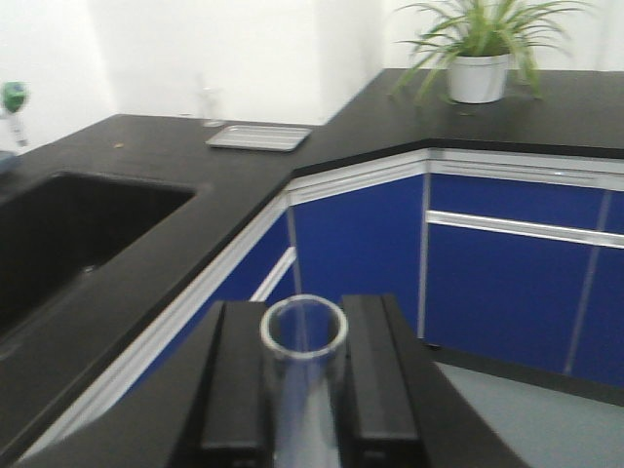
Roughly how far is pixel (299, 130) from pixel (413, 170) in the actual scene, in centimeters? Going straight from pixel (299, 130) to pixel (413, 170) covers 30.7 cm.
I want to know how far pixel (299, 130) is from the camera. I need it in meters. Pixel (299, 130) appears at a camera distance of 1.241 m.
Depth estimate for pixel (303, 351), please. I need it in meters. The z-distance from the camera to pixel (303, 351) is 0.105 m.
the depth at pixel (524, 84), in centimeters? Pixel (524, 84) appears at a camera distance of 149.4 cm.
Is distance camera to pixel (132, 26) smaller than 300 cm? Yes.
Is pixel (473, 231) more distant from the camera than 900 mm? Yes.
